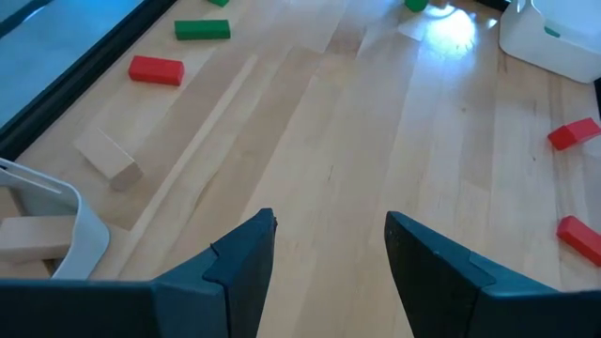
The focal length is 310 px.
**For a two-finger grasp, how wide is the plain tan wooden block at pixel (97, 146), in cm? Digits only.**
2.9

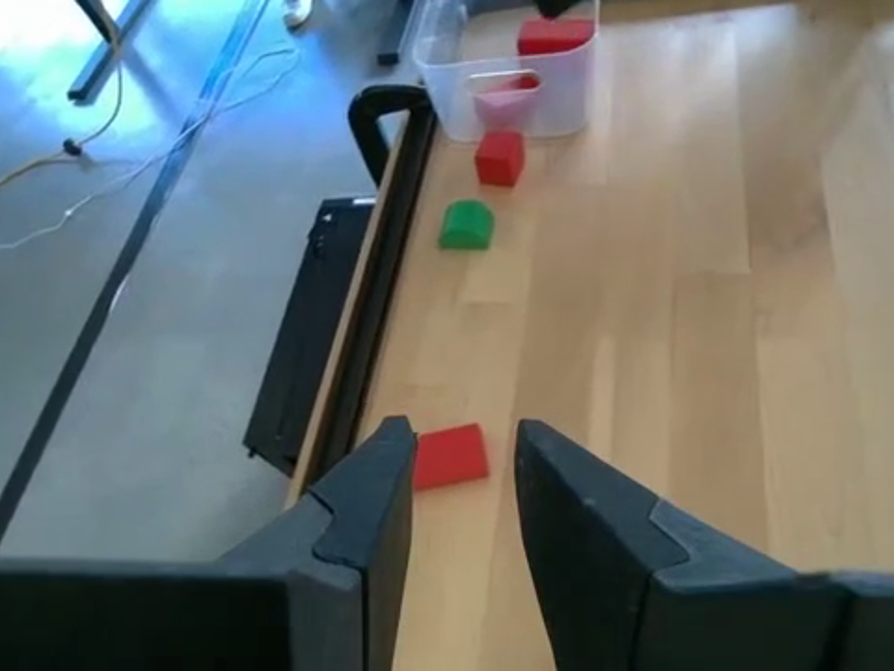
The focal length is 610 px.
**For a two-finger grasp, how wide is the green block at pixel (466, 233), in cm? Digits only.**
3.6

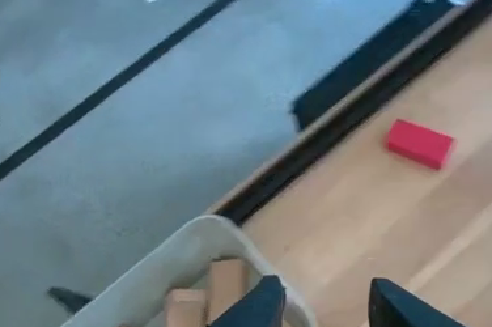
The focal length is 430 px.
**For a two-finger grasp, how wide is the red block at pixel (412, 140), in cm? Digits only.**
3.3

